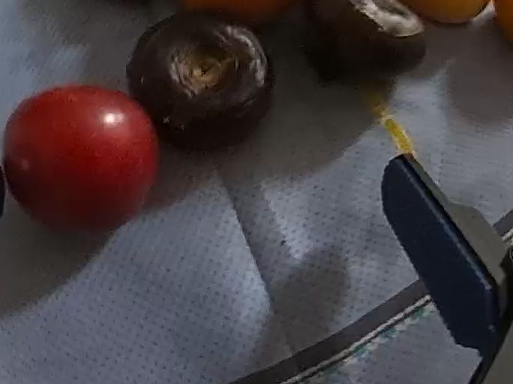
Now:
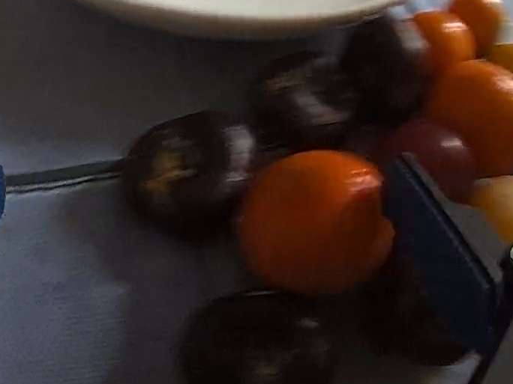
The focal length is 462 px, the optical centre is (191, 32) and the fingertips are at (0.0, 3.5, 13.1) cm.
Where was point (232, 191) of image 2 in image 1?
out of view
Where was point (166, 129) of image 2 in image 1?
out of view
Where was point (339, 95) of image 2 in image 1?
out of view
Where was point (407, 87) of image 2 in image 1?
out of view
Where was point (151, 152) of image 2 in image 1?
out of view
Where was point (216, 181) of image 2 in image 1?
out of view
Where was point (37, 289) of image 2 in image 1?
[11, 63]
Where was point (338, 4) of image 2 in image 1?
out of view
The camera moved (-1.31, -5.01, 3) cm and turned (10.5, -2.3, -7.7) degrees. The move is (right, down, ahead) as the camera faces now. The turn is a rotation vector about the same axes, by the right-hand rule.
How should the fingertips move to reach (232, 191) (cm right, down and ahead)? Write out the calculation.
In image 1: out of view, so can't triangulate
Depth ≈ 13.4 cm
Right of the camera ≈ 1.2 cm
Down from the camera ≈ 4.9 cm
Offset = (right, down, depth) − fingertips = (1.2, 4.9, 13.4) − (0.0, 3.5, 13.1) = (1.2, 1.4, 0.3) cm
Would closing now pinch that exact spot? maybe
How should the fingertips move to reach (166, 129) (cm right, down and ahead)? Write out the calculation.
In image 1: out of view, so can't triangulate
Depth ≈ 15.1 cm
Right of the camera = (x − centre x) × depth ÷ focal length = (166 − 191) × 15.1 ÷ 462 = -0.8 cm
Down from the camera = (y − centre y) × depth ÷ focal length = (129 − 32) × 15.1 ÷ 462 = 3.2 cm
Offset = (right, down, depth) − fingertips = (-0.8, 3.2, 15.1) − (0.0, 3.5, 13.1) = (-0.8, -0.3, 2.0) cm
Would closing now pinch that exact spot? no
